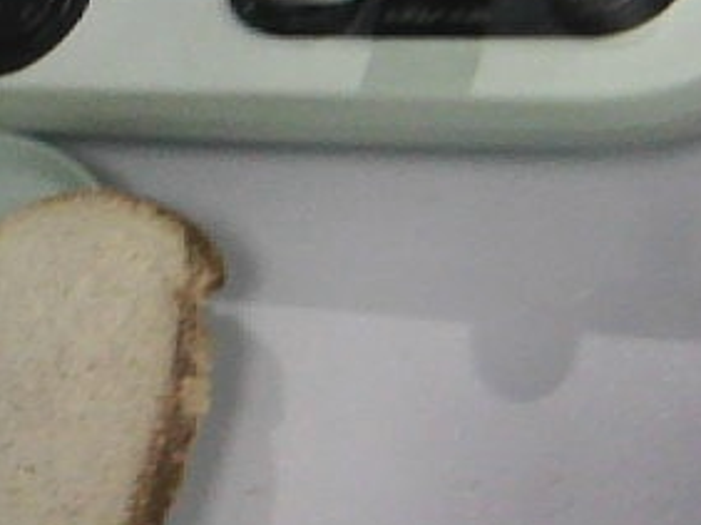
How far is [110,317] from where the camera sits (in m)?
0.35

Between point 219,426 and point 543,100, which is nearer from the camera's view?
point 543,100

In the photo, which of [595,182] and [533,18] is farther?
[595,182]

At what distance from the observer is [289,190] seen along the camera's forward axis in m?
0.39

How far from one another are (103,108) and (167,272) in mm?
54

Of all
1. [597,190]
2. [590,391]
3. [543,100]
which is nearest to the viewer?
[543,100]

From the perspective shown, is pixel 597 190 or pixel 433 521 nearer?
pixel 433 521

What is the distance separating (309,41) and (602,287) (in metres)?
0.10

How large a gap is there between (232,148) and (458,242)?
0.298 ft

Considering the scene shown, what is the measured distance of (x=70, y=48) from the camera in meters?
0.37

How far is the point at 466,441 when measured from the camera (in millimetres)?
325

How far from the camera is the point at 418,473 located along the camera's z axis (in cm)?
32.7

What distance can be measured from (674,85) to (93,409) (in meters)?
0.18

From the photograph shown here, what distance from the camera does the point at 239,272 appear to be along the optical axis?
382 millimetres

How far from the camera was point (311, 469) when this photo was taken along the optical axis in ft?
1.12

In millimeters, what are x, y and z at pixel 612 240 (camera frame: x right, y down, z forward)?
(72, -6, 332)

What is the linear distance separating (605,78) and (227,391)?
0.490 feet

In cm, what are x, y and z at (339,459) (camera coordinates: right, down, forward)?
(-0.3, 5.4, 34.0)

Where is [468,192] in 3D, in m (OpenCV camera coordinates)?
(0.035, -0.021, 0.359)

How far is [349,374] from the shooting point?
350 mm

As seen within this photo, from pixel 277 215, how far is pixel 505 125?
102mm

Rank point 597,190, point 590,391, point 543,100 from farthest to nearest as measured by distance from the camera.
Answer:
point 597,190, point 590,391, point 543,100

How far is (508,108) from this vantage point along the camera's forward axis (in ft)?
0.98
